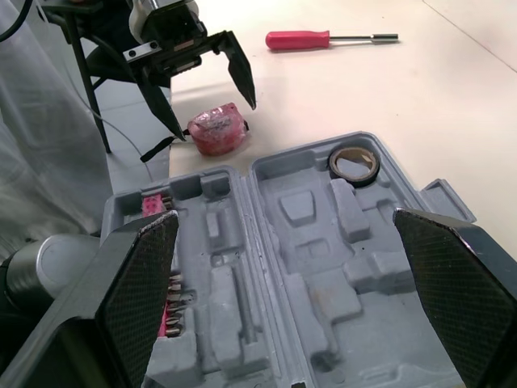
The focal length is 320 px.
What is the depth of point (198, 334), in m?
0.213
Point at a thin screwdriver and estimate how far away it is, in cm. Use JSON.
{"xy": [277, 40], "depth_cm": 42.9}
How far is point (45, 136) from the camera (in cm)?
67.2
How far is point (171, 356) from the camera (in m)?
0.202
